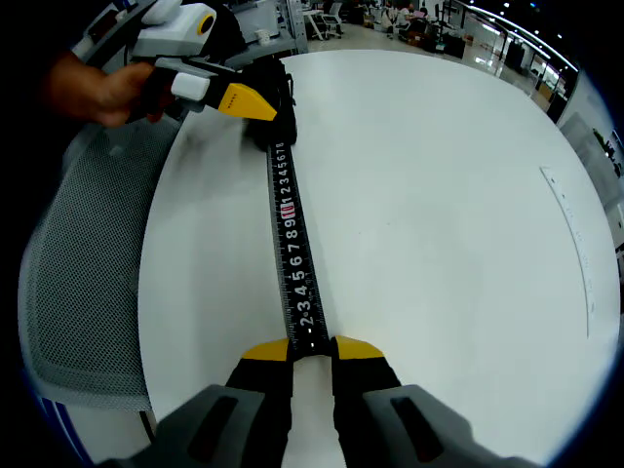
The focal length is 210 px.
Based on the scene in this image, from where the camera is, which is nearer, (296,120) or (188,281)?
(188,281)

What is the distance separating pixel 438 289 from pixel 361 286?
0.198 feet

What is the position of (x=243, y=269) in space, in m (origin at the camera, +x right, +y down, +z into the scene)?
(-0.057, 0.022, 0.154)

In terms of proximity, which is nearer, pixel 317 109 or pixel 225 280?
pixel 225 280

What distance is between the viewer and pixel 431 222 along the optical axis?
15.2 centimetres

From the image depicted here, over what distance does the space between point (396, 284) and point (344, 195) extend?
83 millimetres

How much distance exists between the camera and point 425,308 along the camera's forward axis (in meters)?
0.128

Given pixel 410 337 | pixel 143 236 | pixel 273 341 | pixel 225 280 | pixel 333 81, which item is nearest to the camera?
pixel 273 341

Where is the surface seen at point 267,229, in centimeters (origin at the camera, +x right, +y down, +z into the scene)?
(-3.9, -1.0, 16.5)

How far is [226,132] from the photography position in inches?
9.03

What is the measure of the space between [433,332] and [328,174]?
158 millimetres

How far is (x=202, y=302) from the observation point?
146 millimetres

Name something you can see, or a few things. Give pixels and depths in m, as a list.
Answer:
- blade (293, 264): 0.131 m

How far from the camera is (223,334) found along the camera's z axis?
0.135 metres

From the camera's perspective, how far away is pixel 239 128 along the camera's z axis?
228 millimetres

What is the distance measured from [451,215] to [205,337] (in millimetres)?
231

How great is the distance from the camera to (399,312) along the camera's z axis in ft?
0.426

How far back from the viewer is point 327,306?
137 millimetres
